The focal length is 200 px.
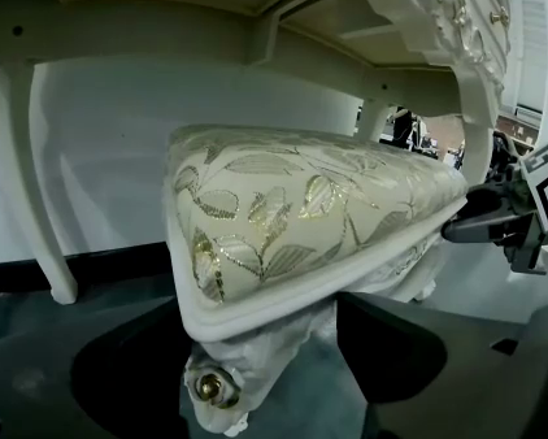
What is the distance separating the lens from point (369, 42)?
0.903ft

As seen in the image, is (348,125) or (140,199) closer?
(140,199)

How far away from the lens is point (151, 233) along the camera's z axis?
18.13 inches

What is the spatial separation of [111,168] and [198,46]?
1.012 ft

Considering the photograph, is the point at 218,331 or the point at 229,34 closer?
the point at 218,331

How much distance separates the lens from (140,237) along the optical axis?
0.450 meters

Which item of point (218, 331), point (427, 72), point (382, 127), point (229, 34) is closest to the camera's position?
point (218, 331)

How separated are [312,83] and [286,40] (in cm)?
17.8

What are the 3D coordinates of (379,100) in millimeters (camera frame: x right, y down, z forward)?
(328, -356, 497)

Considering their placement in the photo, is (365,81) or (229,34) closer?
(229,34)

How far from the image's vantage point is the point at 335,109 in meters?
0.553

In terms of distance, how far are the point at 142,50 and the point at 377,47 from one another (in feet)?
1.480

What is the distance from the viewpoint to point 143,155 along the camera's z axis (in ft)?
1.184

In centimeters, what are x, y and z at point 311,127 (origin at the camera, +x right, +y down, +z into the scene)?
(11.3, -27.3, 54.5)

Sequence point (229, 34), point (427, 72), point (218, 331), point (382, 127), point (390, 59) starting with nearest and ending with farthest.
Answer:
point (218, 331) < point (229, 34) < point (390, 59) < point (427, 72) < point (382, 127)

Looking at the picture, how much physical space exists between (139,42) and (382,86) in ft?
2.016

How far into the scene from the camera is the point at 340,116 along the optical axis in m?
0.578

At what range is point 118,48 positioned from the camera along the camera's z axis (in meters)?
0.199

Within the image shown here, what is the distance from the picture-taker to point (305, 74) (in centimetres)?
38.4

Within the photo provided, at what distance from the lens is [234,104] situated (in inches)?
15.86

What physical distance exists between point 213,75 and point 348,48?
12.40 inches

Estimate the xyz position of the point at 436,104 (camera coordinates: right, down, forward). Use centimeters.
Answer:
(44.5, -29.8, 39.0)

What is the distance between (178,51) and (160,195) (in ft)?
1.041
